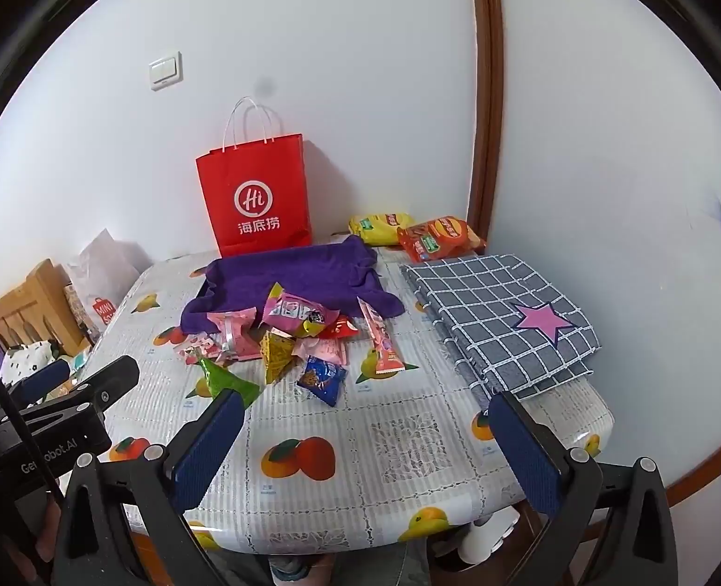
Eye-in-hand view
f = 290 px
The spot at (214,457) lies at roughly 7.3 centimetres from the camera.
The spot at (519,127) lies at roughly 53.4 centimetres from the camera.
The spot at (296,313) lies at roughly 36.3 centimetres from the camera.
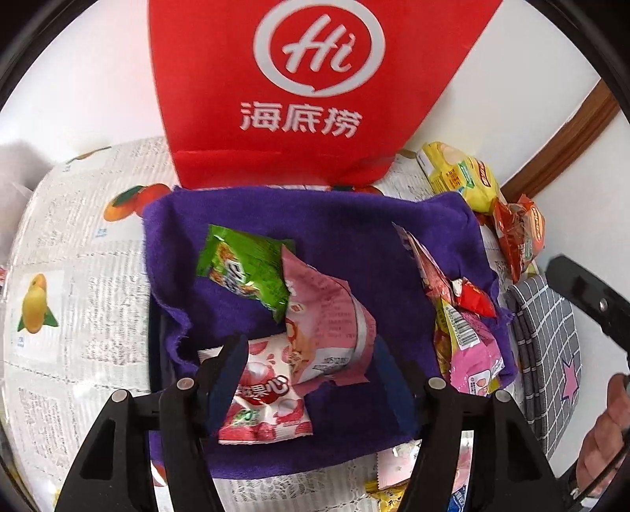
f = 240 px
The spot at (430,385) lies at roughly 7.0 centimetres from the camera.
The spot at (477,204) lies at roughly 29.4 centimetres from the camera.
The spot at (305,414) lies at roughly 15.0 centimetres from the camera.
